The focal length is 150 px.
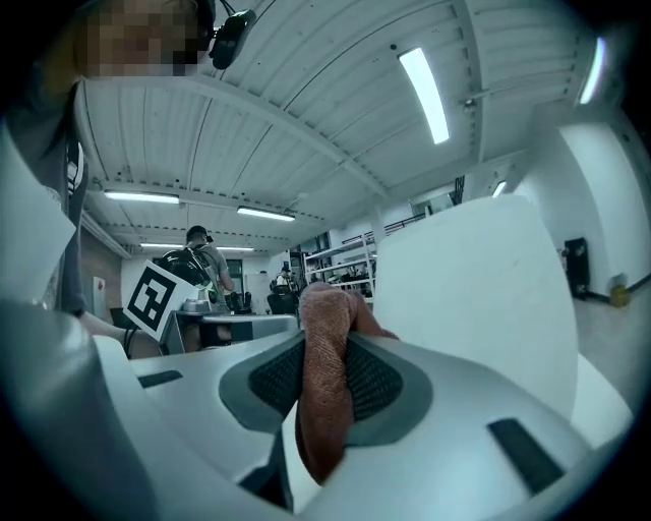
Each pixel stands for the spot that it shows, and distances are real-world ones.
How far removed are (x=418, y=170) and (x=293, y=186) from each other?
237.1 cm

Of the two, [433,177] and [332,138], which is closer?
[332,138]

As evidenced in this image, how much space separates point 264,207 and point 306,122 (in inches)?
81.28

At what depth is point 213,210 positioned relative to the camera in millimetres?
2752

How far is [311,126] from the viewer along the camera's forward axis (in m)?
1.49

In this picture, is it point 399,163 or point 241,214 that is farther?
point 241,214

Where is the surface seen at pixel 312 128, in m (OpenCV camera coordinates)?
(-0.169, -1.545, 1.525)

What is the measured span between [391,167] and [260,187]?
2.33 meters

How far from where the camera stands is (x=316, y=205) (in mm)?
3429

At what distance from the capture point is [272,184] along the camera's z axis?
8.130 ft

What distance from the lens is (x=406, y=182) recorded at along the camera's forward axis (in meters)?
2.78

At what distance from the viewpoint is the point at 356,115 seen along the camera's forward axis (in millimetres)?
1384

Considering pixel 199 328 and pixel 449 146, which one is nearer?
pixel 199 328

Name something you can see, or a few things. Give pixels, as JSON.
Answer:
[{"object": "cloth", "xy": [326, 377]}, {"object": "shade", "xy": [478, 295]}]

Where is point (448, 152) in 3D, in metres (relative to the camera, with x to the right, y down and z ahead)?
(2.030, -1.773, 1.882)

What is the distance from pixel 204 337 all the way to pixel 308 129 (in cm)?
205.2

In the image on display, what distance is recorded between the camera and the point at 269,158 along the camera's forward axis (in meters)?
1.88

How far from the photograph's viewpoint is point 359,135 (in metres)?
1.69
